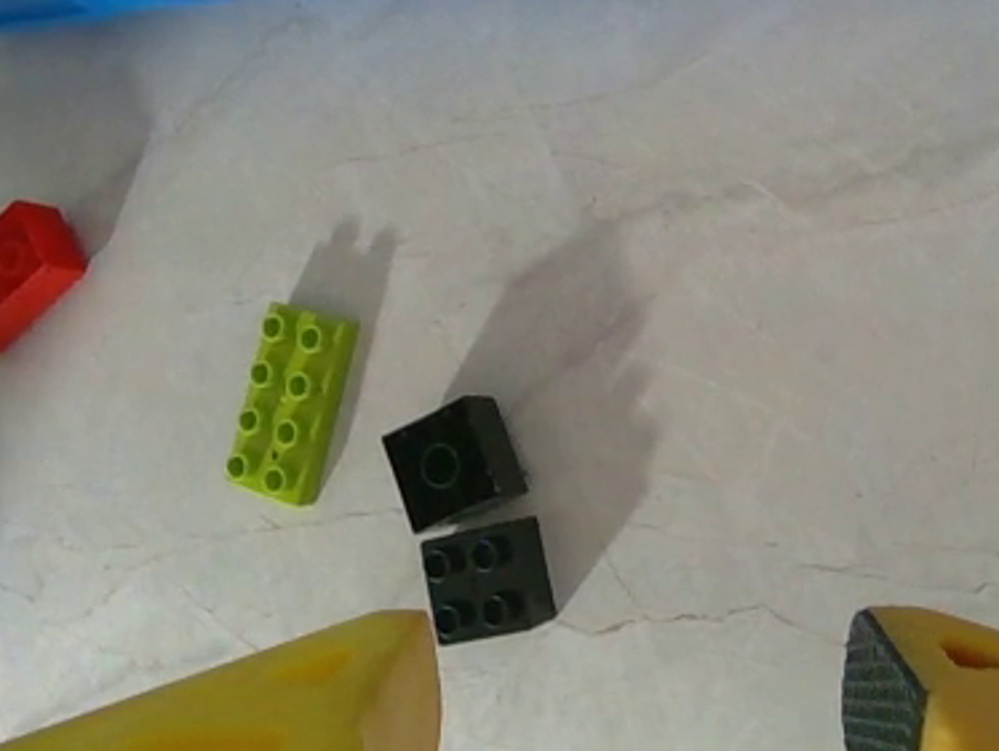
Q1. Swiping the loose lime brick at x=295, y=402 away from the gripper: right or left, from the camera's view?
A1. Left.

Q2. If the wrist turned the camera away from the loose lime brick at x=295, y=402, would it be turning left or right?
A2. Right.

